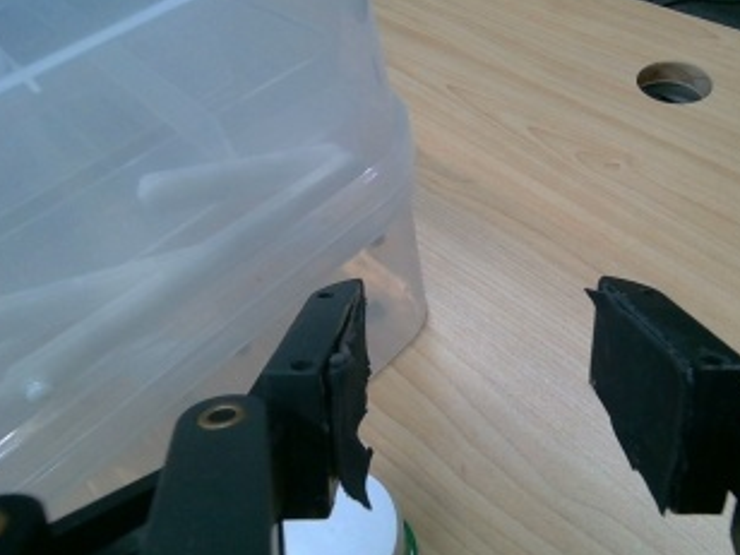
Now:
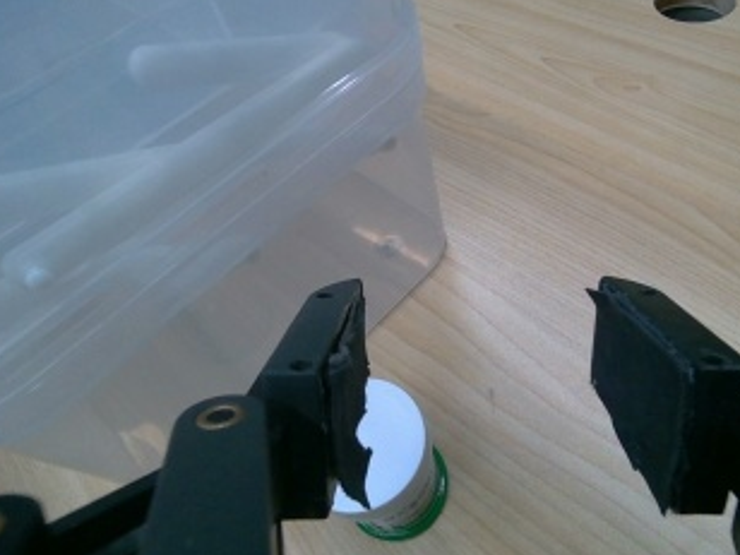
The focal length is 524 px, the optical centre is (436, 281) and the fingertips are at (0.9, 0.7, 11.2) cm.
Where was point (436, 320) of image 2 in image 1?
[413, 391]
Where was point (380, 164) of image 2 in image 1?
[370, 255]
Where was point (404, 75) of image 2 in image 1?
[397, 182]
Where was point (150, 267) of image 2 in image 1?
[151, 366]
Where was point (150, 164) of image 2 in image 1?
[153, 277]
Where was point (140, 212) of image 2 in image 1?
[142, 320]
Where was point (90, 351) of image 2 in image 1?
[85, 453]
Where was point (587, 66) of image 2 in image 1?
[571, 139]
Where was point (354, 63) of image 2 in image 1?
[350, 177]
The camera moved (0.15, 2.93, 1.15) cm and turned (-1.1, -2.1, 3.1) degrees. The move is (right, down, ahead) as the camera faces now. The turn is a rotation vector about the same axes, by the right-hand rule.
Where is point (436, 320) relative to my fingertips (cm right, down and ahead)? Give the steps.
Same point in image 1: (413, 391)
Lens distortion: small
Without the rotation = (413, 391) rotated by (1.1, 2.1, -3.1) degrees = (438, 381)
Parallax in y = 381 - 320 = 61 px
Pixels from centre = 381 - 281 = 100 px
Depth = (focal length * move down - pixels from centre * move ahead) / parallax = (524 * 2.93 - 100 * 1.15) / 61 = (1535.32 - 115) / 61 = 1420.32 / 61 = 23.3 cm
Right of the camera = (x - centre x) * depth / focal length = (436 - 436) * 23.3 / 524 = 0.0 cm
Down from the camera = (y - centre y) * depth / focal length = (320 - 281) * 23.3 / 524 = 1.7 cm
From the fingertips = (right, down, depth) - fingertips = (0.0, 1.7, 23.3) - (0.9, 0.7, 11.2) = (-0.9, 1.0, 12.1) cm
Between the fingers? no
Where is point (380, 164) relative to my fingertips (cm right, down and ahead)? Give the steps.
Same point in image 1: (370, 255)
Lens distortion: small
Without the rotation = (370, 255) rotated by (1.1, 2.1, -3.1) degrees = (388, 248)
Parallax in y = 248 - 164 = 84 px
Pixels from centre = 248 - 281 = -33 px
Depth = (focal length * move down - pixels from centre * move ahead) / parallax = (524 * 2.93 - (-33) * 1.15) / 84 = (1535.32 - (-37.95)) / 84 = 1573.27 / 84 = 18.7 cm
Right of the camera = (x - centre x) * depth / focal length = (380 - 436) * 18.7 / 524 = -2.0 cm
Down from the camera = (y - centre y) * depth / focal length = (164 - 281) * 18.7 / 524 = -4.2 cm
From the fingertips = (right, down, depth) - fingertips = (-2.0, -4.2, 18.7) - (0.9, 0.7, 11.2) = (-2.9, -4.9, 7.5) cm
Between the fingers? no
